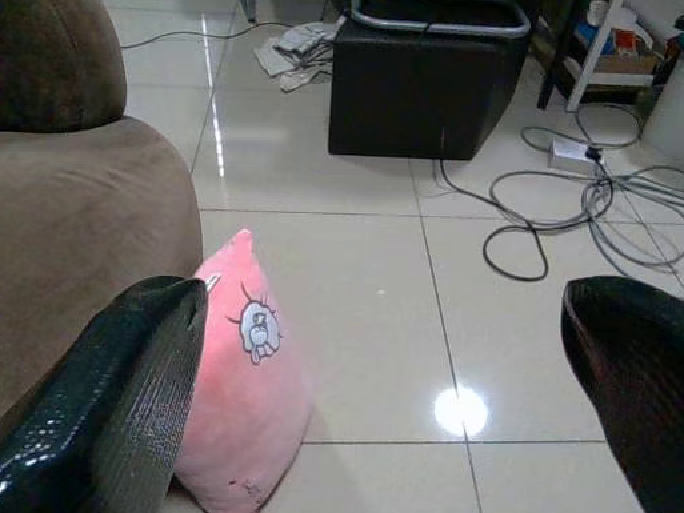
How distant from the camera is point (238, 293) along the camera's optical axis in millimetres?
619

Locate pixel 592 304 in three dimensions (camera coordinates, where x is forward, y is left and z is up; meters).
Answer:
(0.092, -0.042, -0.008)

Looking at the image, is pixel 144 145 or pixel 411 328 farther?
pixel 411 328

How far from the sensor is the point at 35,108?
0.769 meters

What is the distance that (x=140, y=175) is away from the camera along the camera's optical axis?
0.716 meters

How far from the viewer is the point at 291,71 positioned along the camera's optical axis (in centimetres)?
161.2

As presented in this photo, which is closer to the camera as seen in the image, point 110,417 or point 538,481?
point 110,417

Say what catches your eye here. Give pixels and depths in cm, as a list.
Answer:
- pink pillow (240, 389): 61.4 cm

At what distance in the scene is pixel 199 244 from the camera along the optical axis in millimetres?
759

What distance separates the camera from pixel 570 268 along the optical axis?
3.778 ft

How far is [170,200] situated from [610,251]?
0.948m

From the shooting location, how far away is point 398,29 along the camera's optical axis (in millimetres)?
1180

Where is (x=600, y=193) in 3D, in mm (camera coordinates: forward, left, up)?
(1326, -631, 153)

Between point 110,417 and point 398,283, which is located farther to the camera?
point 398,283

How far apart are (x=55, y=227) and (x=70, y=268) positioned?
66 mm

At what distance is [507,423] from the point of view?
90.3 centimetres

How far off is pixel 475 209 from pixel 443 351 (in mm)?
410
